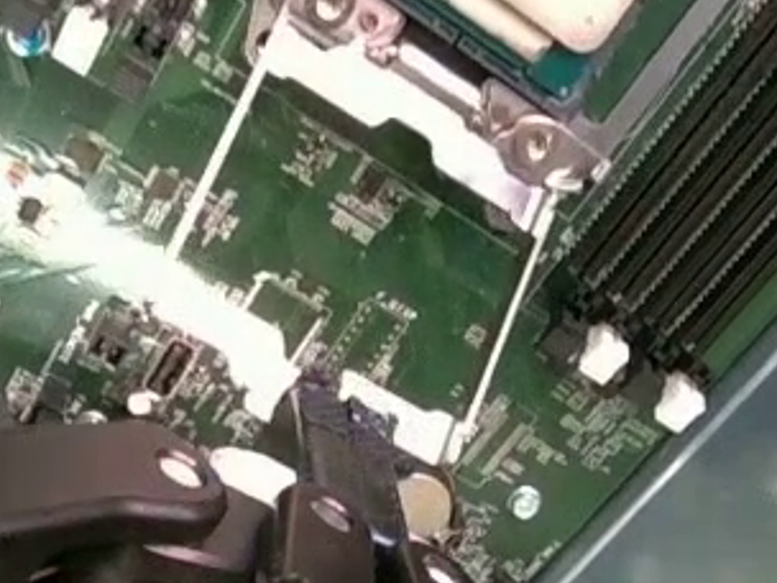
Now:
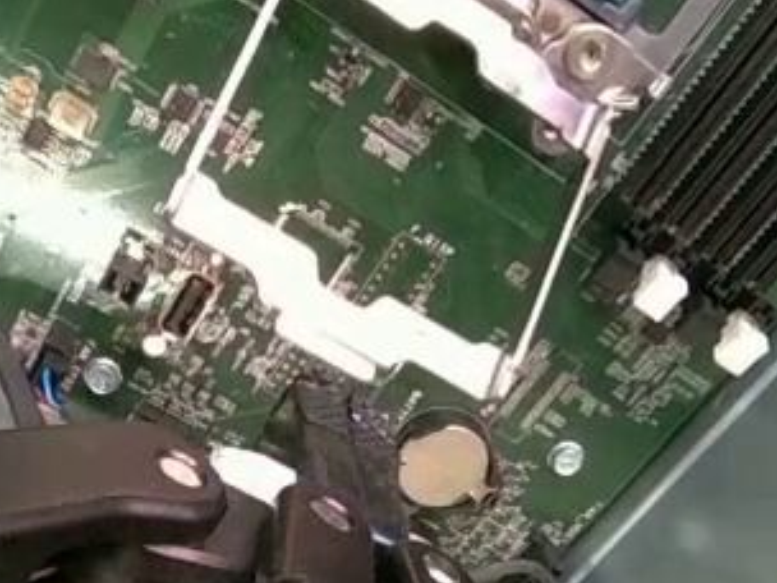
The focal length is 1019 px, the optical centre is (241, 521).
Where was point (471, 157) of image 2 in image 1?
[431, 231]
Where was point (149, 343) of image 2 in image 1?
[134, 400]
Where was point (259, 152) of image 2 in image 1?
[235, 227]
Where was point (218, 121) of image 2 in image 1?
[200, 199]
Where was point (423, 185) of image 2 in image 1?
[386, 256]
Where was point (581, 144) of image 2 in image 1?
[528, 226]
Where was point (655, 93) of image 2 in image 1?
[598, 177]
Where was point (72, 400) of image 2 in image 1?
hidden
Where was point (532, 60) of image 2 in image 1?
[484, 149]
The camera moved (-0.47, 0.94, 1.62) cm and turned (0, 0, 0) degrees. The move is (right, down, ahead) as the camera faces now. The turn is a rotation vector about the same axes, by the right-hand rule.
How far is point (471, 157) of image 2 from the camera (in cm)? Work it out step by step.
Same point in image 1: (431, 231)
Lens distortion: small
Without the rotation = (431, 231) rotated by (0, 0, 0) degrees = (431, 231)
Shift in y = 231 - 157 = 74 px
Pixels from centre = 231 - 521 = -290 px
Depth = (focal length · move down - pixels from centre · move ahead) / shift = (1019 · 0.94 - (-290) · 1.62) / 74 = (957.86 - (-469.8)) / 74 = 1427.66 / 74 = 19.3 cm
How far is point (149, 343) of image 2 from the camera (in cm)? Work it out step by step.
Same point in image 1: (134, 400)
Lens distortion: small
Without the rotation = (134, 400) rotated by (0, 0, 0) degrees = (134, 400)
Shift in y = 400 - 343 = 57 px
Pixels from centre = 400 - 521 = -121 px
Depth = (focal length · move down - pixels from centre · move ahead) / shift = (1019 · 0.94 - (-121) · 1.62) / 57 = (957.86 - (-196.02)) / 57 = 1153.88 / 57 = 20.2 cm
